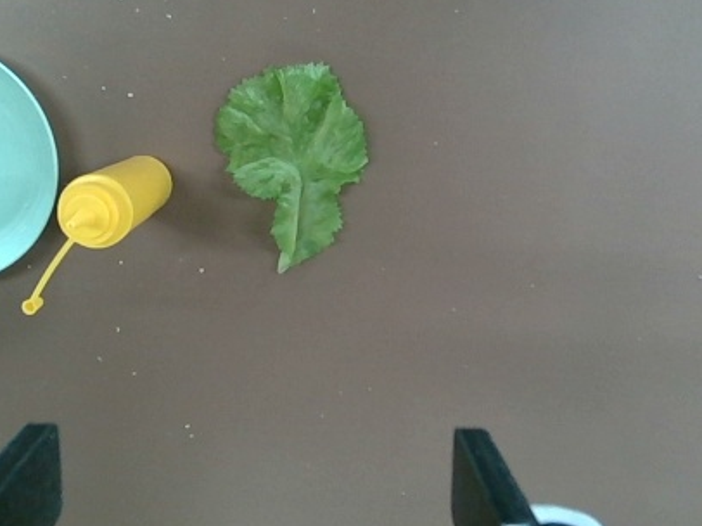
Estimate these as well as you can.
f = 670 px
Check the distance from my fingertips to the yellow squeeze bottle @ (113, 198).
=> around 278 mm
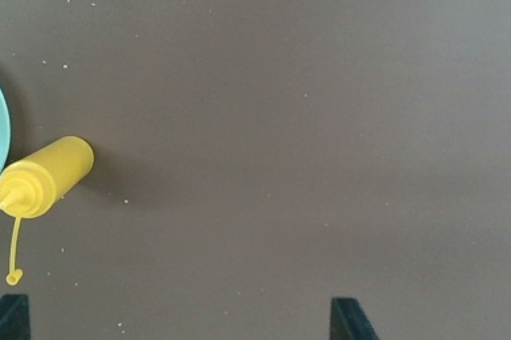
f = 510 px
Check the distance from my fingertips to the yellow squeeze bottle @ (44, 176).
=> around 278 mm
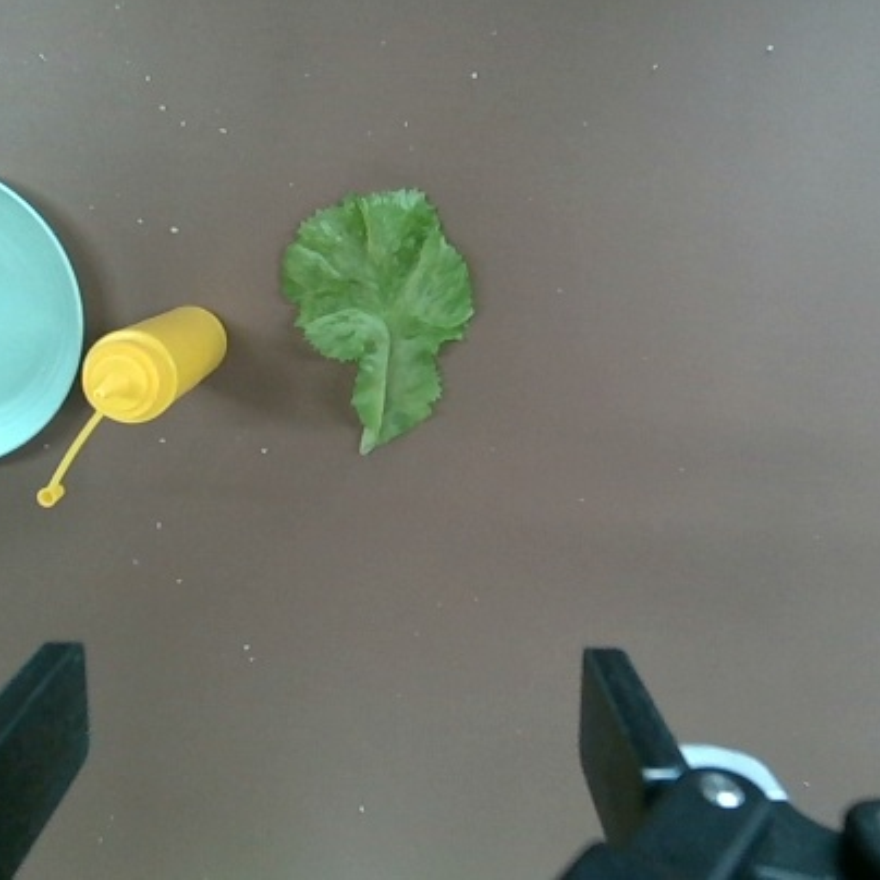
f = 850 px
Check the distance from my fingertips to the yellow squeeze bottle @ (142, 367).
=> around 275 mm
